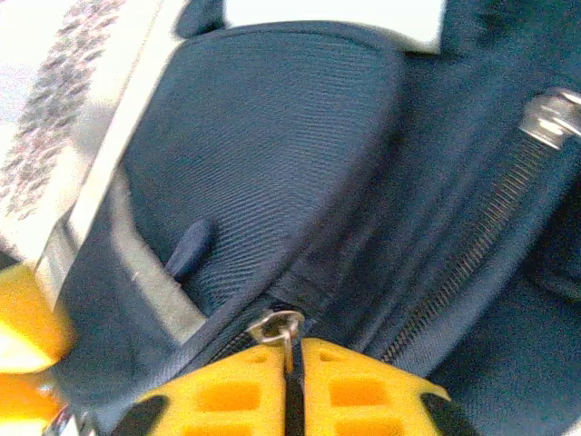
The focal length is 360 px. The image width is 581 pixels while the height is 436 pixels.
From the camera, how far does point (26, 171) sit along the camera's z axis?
0.590 metres

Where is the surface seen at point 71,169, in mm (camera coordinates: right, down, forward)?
(-390, -93, 629)

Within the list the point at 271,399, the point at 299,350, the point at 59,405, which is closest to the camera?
the point at 271,399

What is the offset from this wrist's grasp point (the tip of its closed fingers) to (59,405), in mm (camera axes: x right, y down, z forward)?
(-94, 39, 50)

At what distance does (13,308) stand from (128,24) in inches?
24.56

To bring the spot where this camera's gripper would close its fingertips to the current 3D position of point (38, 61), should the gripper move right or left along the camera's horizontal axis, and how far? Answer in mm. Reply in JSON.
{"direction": "left", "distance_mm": 390}

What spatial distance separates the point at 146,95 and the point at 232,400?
0.523 m

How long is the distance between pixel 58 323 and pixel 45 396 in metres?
0.032

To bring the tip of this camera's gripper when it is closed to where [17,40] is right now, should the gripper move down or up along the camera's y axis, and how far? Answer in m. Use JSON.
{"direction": "up", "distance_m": 0.303}

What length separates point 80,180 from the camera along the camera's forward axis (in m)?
0.645

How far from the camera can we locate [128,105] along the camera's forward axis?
0.547 meters

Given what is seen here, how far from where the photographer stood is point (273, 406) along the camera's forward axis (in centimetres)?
6.0

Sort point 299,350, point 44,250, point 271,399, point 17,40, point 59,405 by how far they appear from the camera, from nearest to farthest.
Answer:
point 271,399
point 299,350
point 59,405
point 17,40
point 44,250

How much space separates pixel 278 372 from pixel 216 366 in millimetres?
13

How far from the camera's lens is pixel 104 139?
0.581m

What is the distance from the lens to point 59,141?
0.603 m

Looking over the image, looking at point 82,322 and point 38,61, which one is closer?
point 82,322

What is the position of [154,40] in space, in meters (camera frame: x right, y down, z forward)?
(-0.209, -0.279, 0.544)

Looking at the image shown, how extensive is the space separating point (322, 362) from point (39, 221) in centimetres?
71.7

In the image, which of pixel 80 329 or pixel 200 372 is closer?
pixel 200 372

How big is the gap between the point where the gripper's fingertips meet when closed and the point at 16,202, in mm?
689

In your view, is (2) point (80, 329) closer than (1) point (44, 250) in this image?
Yes

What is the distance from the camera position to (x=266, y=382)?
6.8 centimetres

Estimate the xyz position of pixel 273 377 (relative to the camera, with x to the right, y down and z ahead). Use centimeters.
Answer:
(-0.3, 3.0, 6.9)

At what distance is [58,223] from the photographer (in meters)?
0.644

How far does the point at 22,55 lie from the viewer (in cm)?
53.3
